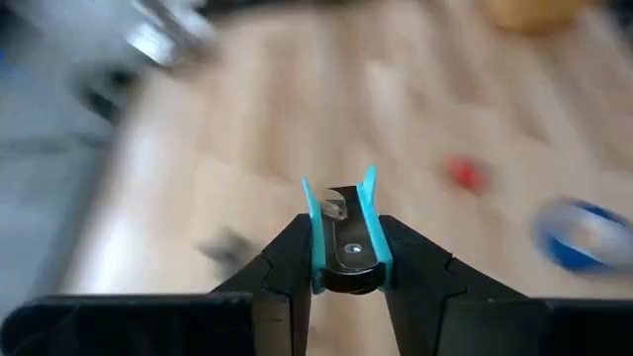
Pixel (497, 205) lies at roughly 14 in from the camera.
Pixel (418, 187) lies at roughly 15 in from the camera.
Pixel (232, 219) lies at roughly 16 in from the camera.
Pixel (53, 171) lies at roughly 58 in from the camera.
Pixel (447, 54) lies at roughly 20 in from the camera.
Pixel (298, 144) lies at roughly 18 in from the camera.
